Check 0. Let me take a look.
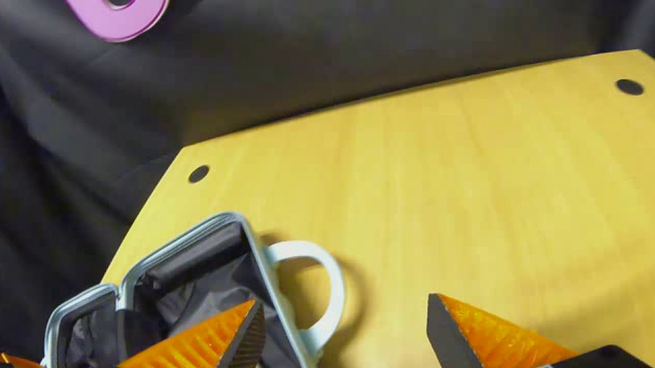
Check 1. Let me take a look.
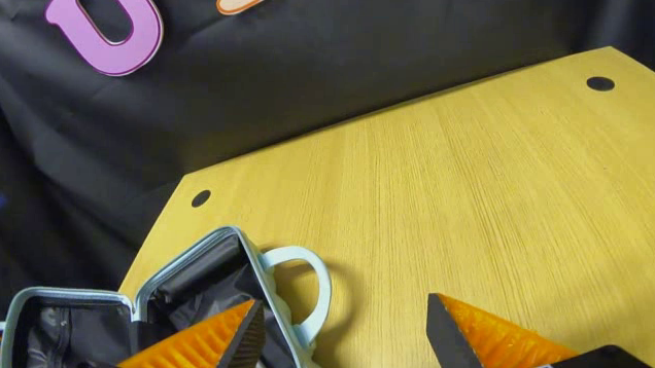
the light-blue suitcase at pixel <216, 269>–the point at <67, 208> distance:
74.3 centimetres
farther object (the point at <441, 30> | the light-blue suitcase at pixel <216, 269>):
the point at <441, 30>
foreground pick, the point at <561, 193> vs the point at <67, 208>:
the point at <561, 193>
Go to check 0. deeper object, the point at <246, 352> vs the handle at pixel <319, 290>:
the handle at pixel <319, 290>
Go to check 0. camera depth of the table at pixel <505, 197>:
36.6 centimetres
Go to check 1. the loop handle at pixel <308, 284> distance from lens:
41.1 centimetres
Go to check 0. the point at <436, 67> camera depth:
55.6 centimetres
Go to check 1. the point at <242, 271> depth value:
45.1 centimetres
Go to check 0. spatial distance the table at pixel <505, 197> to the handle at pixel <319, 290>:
25.7 centimetres
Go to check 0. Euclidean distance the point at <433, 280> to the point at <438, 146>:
24.2 centimetres
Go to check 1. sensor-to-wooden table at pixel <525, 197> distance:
36.7 centimetres
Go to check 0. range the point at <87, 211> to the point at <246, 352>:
101.1 centimetres
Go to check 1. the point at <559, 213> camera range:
32.4 centimetres
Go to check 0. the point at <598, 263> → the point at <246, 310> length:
33.4 centimetres
